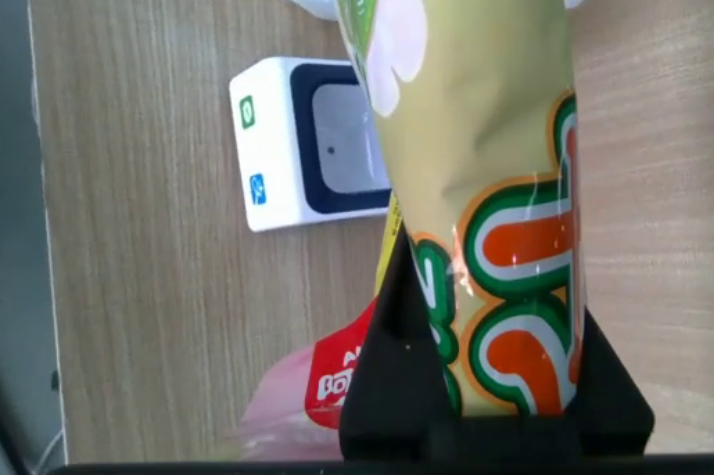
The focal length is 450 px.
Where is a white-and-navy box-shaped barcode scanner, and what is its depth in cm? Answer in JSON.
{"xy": [309, 161], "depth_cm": 25.0}
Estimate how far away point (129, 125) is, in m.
0.246
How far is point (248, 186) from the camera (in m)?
0.271
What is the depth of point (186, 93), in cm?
26.3
